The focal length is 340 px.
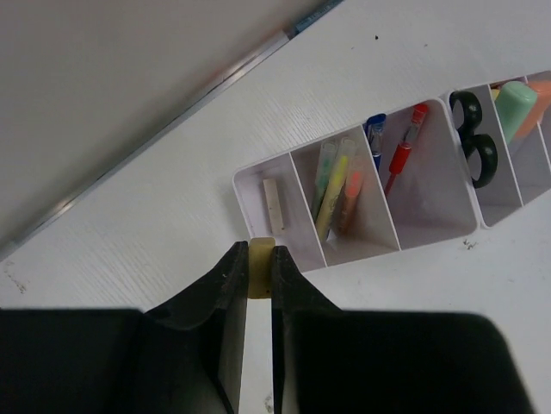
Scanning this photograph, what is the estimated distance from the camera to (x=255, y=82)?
340 mm

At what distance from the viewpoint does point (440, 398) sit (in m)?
0.029

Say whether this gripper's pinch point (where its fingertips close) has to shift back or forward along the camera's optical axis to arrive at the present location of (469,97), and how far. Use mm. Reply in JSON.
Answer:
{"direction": "forward", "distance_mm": 61}

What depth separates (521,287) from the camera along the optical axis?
14.42 inches

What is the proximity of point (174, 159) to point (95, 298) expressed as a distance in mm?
158

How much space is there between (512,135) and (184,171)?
279 mm

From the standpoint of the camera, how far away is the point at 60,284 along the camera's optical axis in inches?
12.93

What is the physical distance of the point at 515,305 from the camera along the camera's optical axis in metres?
0.366

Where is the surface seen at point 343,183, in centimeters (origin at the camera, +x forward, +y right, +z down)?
(26.7, 5.7, -2.3)

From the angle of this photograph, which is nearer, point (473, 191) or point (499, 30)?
point (473, 191)

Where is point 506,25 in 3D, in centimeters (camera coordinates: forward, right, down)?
(35.7, 25.1, -20.0)

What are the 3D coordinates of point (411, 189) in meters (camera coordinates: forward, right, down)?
(0.273, 0.114, -0.019)

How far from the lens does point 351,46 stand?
13.59 inches

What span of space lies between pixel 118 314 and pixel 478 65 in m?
0.431

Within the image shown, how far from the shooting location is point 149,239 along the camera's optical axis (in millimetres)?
334

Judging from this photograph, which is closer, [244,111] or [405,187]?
[405,187]

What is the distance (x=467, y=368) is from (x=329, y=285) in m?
0.327

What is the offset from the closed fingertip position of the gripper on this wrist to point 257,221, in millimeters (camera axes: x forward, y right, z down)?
(190, -9, -8)

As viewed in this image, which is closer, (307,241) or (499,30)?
(307,241)

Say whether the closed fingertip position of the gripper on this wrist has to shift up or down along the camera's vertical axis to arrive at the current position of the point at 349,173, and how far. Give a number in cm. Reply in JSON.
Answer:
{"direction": "up", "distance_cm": 4.6}

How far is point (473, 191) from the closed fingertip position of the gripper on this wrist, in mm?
157

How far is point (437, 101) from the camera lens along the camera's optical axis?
216 millimetres

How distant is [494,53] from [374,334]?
436 millimetres

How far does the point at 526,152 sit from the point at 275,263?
268 mm

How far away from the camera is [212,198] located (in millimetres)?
338

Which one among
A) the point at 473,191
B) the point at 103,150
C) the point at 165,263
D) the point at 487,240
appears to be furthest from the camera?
the point at 487,240

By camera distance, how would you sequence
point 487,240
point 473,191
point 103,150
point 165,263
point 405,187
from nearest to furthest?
point 473,191 → point 405,187 → point 103,150 → point 165,263 → point 487,240
